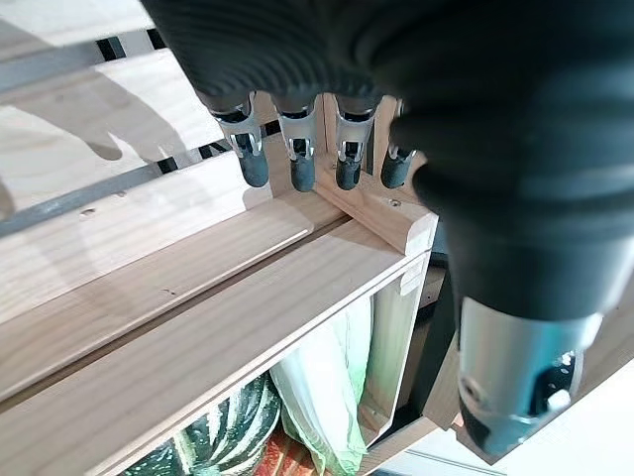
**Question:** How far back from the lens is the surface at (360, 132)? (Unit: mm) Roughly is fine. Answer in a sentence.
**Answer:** I'd say 147 mm.

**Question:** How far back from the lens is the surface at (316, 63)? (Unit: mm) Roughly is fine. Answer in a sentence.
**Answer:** I'd say 69 mm.

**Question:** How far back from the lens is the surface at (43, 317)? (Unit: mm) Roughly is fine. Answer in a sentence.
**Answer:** I'd say 213 mm.

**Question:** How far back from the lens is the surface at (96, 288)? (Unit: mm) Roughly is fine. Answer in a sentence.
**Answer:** I'd say 227 mm.

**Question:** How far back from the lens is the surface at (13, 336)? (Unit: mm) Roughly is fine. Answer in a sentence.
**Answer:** I'd say 203 mm.

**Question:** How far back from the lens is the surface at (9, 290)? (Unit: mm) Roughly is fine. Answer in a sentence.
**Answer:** I'd say 194 mm.

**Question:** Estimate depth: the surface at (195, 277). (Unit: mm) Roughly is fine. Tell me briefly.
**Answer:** Roughly 230 mm.

